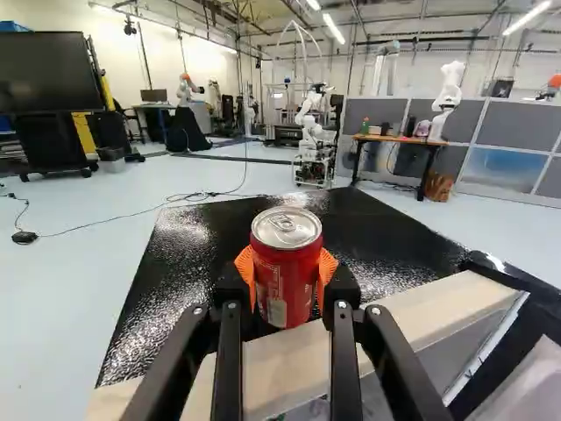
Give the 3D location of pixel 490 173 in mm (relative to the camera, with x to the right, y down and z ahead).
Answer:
(2711, -640, 2765)

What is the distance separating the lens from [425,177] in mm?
2738

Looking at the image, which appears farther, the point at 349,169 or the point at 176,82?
the point at 176,82

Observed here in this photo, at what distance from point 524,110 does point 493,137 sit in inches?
15.40

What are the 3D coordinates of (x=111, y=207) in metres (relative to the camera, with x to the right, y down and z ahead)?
(-1.939, -0.147, 2.290)

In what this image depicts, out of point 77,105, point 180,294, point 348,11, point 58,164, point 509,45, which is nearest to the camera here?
point 180,294

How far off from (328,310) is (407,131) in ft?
11.158

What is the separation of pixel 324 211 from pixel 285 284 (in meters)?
0.312

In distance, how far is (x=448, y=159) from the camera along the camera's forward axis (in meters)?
2.901

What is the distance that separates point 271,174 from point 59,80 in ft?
9.508

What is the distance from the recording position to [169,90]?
624.1 cm

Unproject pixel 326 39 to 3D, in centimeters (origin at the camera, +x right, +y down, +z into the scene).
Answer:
(124.4, -590.5, 675.7)

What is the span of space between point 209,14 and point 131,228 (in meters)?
7.976

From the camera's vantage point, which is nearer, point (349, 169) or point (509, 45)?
point (349, 169)

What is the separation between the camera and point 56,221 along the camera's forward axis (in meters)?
1.976

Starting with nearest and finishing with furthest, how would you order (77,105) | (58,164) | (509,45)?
1. (77,105)
2. (58,164)
3. (509,45)

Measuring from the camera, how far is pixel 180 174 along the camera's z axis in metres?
3.447

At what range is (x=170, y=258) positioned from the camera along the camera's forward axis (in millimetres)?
321

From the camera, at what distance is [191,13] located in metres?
5.960

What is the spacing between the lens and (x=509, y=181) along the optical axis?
2.708 m

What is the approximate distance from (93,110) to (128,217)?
5.718ft

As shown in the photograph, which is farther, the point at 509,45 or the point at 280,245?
the point at 509,45

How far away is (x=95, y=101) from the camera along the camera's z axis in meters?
2.590
